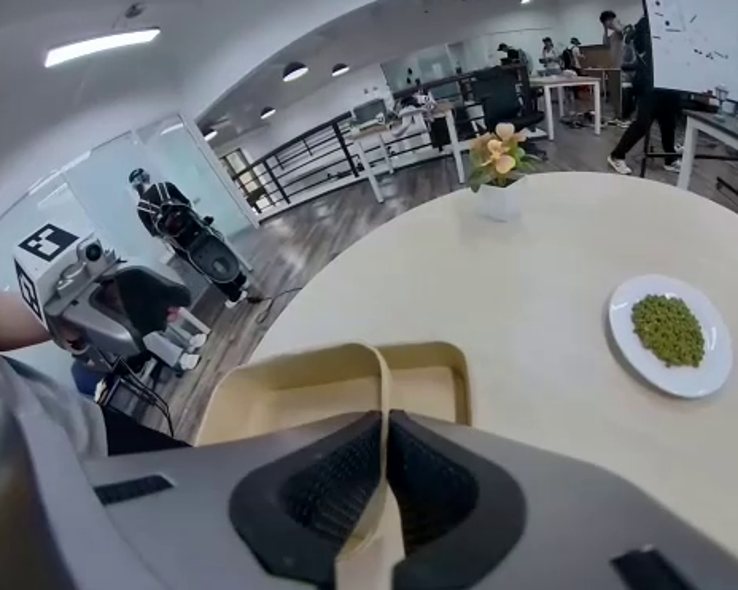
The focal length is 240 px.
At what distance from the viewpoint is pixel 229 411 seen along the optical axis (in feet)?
0.598

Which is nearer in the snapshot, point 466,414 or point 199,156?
point 466,414

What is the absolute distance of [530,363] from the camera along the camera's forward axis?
20.8 cm

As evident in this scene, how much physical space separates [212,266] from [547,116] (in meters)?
4.198

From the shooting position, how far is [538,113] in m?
1.921

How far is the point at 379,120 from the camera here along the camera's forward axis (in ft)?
6.729

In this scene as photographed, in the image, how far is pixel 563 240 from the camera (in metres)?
0.292

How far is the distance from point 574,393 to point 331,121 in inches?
158.16

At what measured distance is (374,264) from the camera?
439 mm

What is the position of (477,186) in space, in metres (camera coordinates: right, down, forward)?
(0.175, -0.178, 0.349)

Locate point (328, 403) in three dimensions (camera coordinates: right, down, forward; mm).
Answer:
(-30, 78, 166)

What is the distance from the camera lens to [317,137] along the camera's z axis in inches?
137.86

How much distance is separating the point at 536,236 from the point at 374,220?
2174 millimetres

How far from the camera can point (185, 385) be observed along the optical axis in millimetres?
1809

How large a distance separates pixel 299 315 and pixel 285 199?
4.274 meters

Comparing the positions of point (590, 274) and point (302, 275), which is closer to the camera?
point (590, 274)

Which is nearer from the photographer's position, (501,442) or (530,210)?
(501,442)

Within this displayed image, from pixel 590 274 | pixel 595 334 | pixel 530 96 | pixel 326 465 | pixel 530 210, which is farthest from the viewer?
pixel 530 96

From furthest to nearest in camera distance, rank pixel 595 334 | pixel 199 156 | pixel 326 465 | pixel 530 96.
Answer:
1. pixel 199 156
2. pixel 530 96
3. pixel 595 334
4. pixel 326 465

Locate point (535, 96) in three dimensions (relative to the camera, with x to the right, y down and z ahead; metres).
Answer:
(1.983, -2.474, 2.040)

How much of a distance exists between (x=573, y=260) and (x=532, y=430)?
239mm

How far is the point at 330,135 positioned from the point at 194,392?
383.0 centimetres

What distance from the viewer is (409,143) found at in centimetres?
331.3
